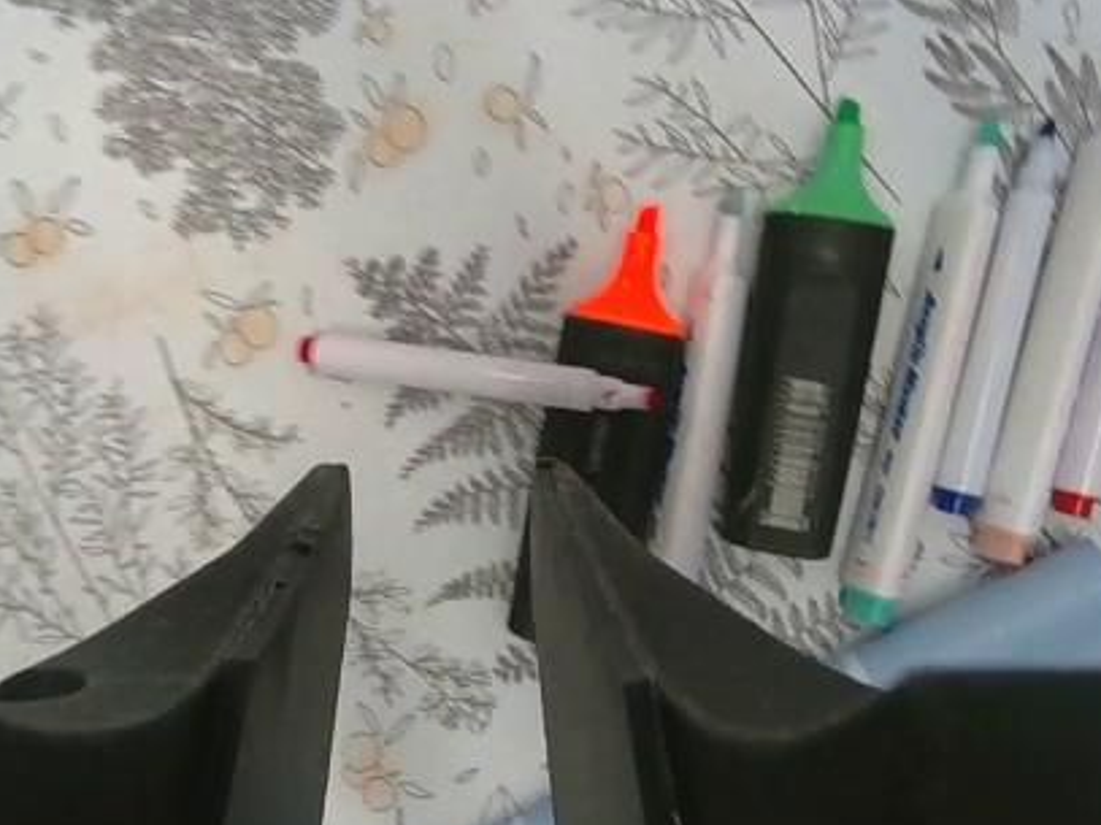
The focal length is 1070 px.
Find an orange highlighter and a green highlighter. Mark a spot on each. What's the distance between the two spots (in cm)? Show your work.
Orange highlighter: pixel (620, 334), depth ~ 22.8 cm
Green highlighter: pixel (818, 285), depth ~ 22.3 cm
Difference across the image ~ 4.2 cm
Depth difference = 22.8 - 22.3 = 0.5 cm
Total distance = sqrt(difference across the image**2 + depth difference**2) = sqrt(4.2**2 + 0.5**2) = 4.2 cm
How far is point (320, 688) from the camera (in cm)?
11.3
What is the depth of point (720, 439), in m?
0.231
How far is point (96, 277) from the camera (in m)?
0.266
